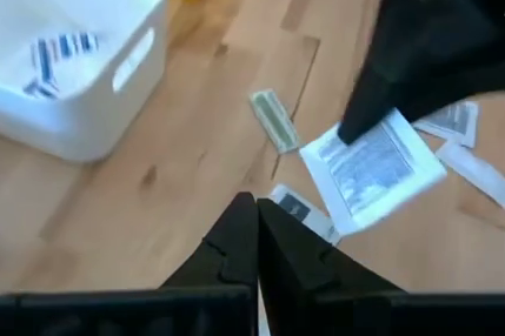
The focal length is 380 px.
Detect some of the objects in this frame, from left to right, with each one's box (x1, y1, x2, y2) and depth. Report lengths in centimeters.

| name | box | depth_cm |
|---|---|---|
| blue and white packet | [22, 32, 104, 99] | 31.9 |
| small white packet | [250, 89, 300, 154] | 31.0 |
| small white packet | [300, 109, 446, 236] | 17.0 |

